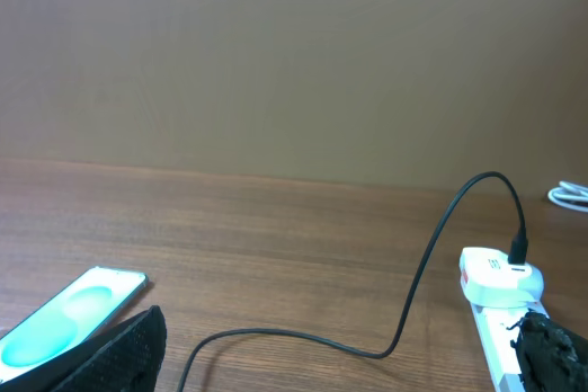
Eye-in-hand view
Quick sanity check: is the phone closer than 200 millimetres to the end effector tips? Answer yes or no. No.
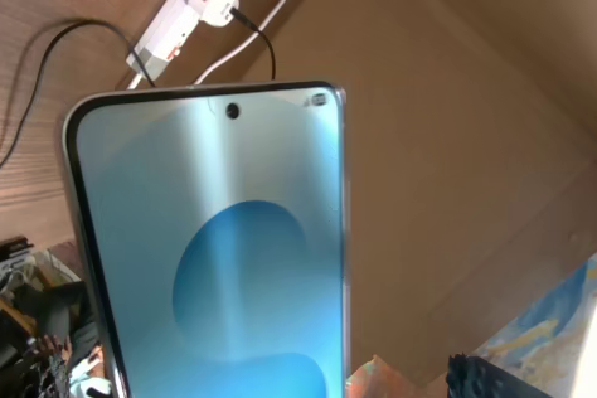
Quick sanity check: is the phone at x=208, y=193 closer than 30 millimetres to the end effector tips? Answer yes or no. No.
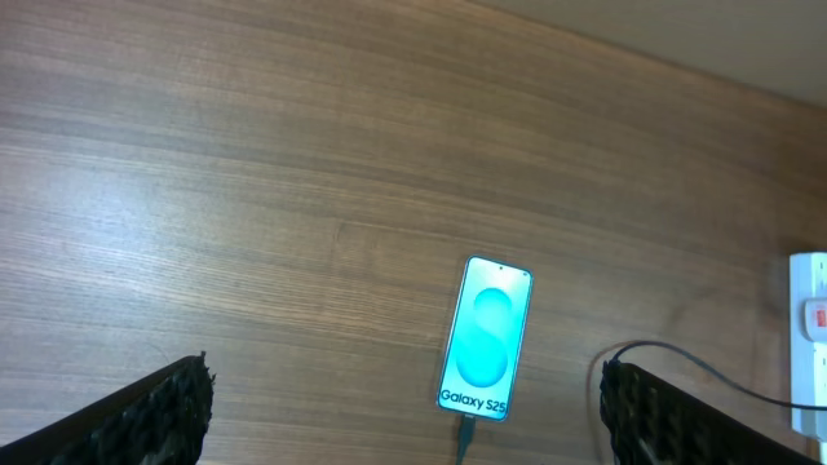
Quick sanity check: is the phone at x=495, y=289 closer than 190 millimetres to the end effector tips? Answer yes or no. No.
